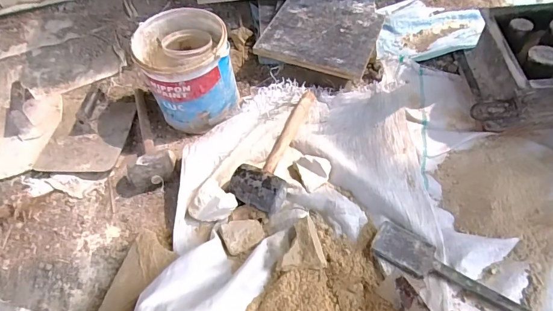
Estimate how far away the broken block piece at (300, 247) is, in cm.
65.0
